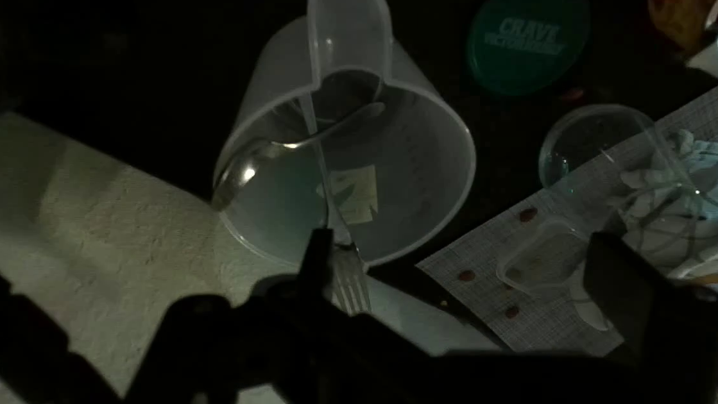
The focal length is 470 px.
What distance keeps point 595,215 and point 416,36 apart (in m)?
0.245

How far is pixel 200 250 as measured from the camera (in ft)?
1.167

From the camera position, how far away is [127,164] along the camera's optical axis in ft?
1.187

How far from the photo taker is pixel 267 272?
38.8cm

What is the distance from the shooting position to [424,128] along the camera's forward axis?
0.997 ft

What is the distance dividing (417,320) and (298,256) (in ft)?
0.799

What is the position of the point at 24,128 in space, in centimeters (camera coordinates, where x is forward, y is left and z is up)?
(32.2, 22.5, 5.0)

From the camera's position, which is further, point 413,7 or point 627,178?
point 627,178

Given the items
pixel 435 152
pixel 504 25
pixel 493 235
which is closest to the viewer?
pixel 435 152

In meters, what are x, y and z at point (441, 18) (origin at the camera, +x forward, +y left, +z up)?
(0.305, -0.054, 0.120)

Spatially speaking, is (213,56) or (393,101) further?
(393,101)

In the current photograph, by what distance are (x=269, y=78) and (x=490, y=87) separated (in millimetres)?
177

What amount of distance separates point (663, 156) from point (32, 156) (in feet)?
1.569

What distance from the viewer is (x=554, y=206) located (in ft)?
1.403

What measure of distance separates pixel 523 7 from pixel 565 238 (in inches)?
8.81

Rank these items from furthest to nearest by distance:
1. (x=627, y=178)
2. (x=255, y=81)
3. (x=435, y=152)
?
(x=627, y=178) > (x=435, y=152) > (x=255, y=81)

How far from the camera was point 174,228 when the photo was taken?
1.159 ft

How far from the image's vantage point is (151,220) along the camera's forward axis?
13.51 inches

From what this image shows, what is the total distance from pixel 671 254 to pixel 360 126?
297mm

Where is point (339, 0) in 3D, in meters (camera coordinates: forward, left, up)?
(0.200, 0.008, 0.086)

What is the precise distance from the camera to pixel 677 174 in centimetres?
39.8

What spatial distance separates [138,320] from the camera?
28.9cm

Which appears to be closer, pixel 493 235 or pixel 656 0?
pixel 656 0
